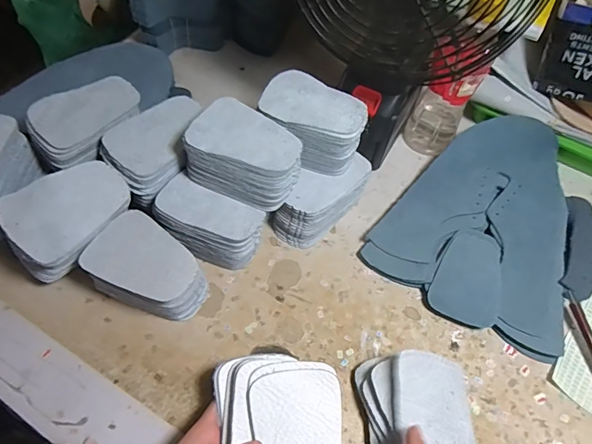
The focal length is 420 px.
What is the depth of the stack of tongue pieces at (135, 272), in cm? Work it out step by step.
Edges: (99, 232), (195, 313)
Actual size ≈ 11.2 cm
Apparent size = sqrt((195 - 99)^2 + (313 - 232)^2) = 126 px
Distance from the camera = focal length * actual size / apparent size = 420 * 11.2 / 126 = 37.3 cm
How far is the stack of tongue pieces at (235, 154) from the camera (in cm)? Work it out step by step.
Edges: (189, 125), (294, 185)
Actual size ≈ 11.0 cm
Apparent size = sqrt((294 - 189)^2 + (185 - 125)^2) = 121 px
Distance from the camera = focal length * actual size / apparent size = 420 * 11.0 / 121 = 38.2 cm
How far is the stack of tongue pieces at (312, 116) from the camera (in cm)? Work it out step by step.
Edges: (259, 98), (358, 146)
Actual size ≈ 10.7 cm
Apparent size = sqrt((358 - 259)^2 + (146 - 98)^2) = 110 px
Distance from the camera = focal length * actual size / apparent size = 420 * 10.7 / 110 = 40.9 cm
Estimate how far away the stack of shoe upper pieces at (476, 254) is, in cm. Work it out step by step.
Edges: (524, 116), (526, 354)
Actual size ≈ 25.4 cm
Apparent size = sqrt((526 - 524)^2 + (354 - 116)^2) = 238 px
Distance from the camera = focal length * actual size / apparent size = 420 * 25.4 / 238 = 44.8 cm
